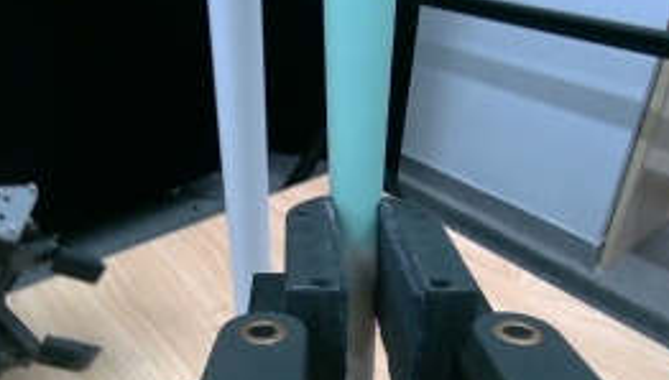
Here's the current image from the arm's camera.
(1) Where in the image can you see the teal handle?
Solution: (358, 57)
